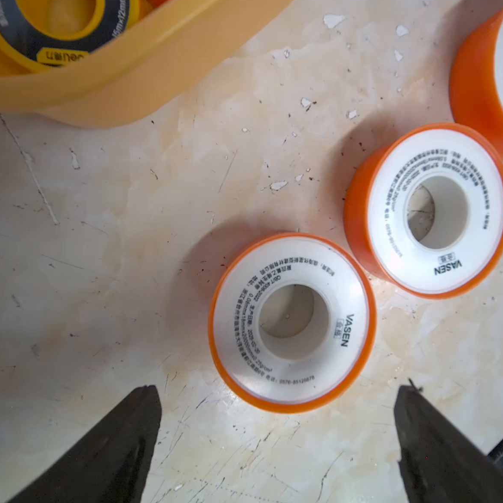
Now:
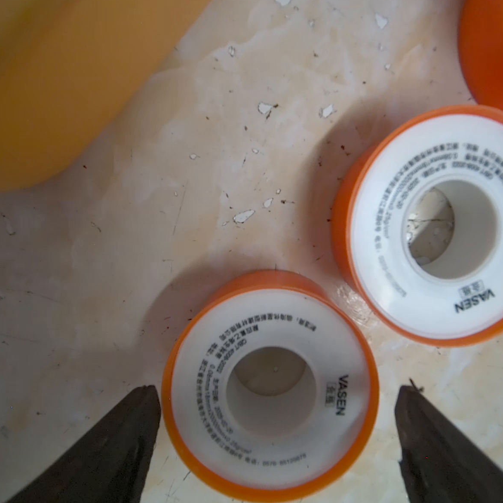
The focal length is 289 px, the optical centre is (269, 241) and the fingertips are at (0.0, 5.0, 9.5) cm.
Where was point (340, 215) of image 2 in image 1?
[357, 193]
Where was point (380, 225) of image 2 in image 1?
[389, 201]
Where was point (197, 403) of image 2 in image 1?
[234, 325]
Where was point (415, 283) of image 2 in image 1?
[408, 248]
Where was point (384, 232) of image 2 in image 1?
[392, 206]
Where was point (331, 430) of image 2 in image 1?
[335, 358]
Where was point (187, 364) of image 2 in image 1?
[230, 292]
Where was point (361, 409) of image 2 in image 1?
[360, 343]
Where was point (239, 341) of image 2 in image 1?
[275, 277]
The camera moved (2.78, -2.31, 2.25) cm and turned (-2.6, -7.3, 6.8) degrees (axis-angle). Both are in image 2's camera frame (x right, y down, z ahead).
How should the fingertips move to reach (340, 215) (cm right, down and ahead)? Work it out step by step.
Same point in image 1: (357, 193)
Lens distortion: small
Corrected for the turn = (357, 193) rotated by (2.6, 7.3, -6.8) degrees = (392, 164)
Disparity in x = 392 − 340 = 52 px
Pixels from centre = 392 − 269 = 123 px
Depth = (focal length × move right − pixels from centre × move ahead) / disparity = (289 × 2.78 − 123 × 2.25) / 52 = (803.42 − 276.75) / 52 = 526.67 / 52 = 10.1 cm
Right of the camera = (x − centre x) × depth / focal length = (340 − 269) × 10.1 / 289 = 2.5 cm
Down from the camera = (y − centre y) × depth / focal length = (215 − 241) × 10.1 / 289 = -0.9 cm
Offset = (right, down, depth) − fingertips = (2.5, -0.9, 10.1) − (0.0, 5.0, 9.5) = (2.5, -5.9, 0.6) cm
Between the fingers? no
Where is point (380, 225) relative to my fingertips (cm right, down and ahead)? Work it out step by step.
Same point in image 1: (389, 201)
Lens distortion: small
Corrected for the turn = (389, 201) rotated by (2.6, 7.3, -6.8) degrees = (429, 167)
Disparity in y = 167 − 225 = -58 px
Pixels from centre = 167 − 241 = -74 px
Depth = (focal length × move down − pixels from centre × move ahead) / disparity = (289 × (-2.31) − (-74) × 2.25) / (-58) = (-667.59 − (-166.5)) / (-58) = -501.09 / (-58) = 8.6 cm
Right of the camera = (x − centre x) × depth / focal length = (380 − 269) × 8.6 / 289 = 3.3 cm
Down from the camera = (y − centre y) × depth / focal length = (225 − 241) × 8.6 / 289 = -0.5 cm
Offset = (right, down, depth) − fingertips = (3.3, -0.5, 8.6) − (0.0, 5.0, 9.5) = (3.3, -5.5, -0.9) cm
Between the fingers? no
